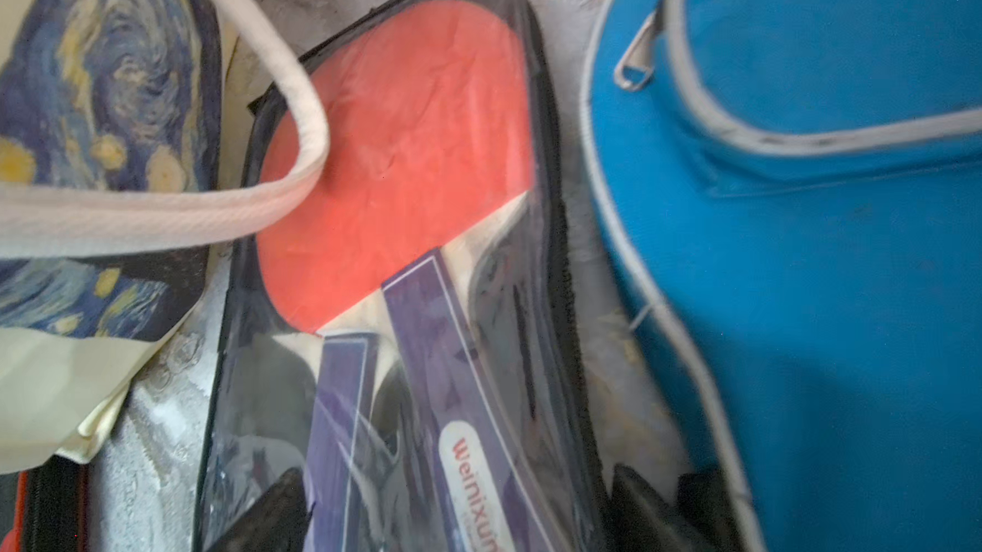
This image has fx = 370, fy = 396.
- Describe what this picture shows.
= A clear-fronted case holding table tennis paddles lies between a cream bag with a painted print and a blue zipped bag, with dark gripper fingers at the bottom edge.
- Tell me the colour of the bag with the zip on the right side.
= The bag on the right is bright blue with pale grey trim.
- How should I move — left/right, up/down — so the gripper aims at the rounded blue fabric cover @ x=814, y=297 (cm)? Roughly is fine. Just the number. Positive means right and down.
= 8, -5
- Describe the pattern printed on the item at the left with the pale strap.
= Swirling, painterly brushstrokes with yellow spots
